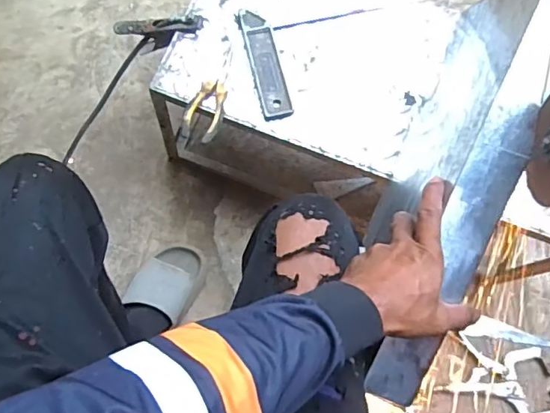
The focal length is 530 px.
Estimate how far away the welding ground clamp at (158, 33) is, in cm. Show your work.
Opposite edges: (113, 31), (203, 23)
Actual size ~ 14.6 cm
Size in the image = sqrt((203 - 113)**2 + (31 - 23)**2) = 90 px
Distance = focal length * actual size / size in the image = 530 * 14.6 / 90 = 86.0 cm
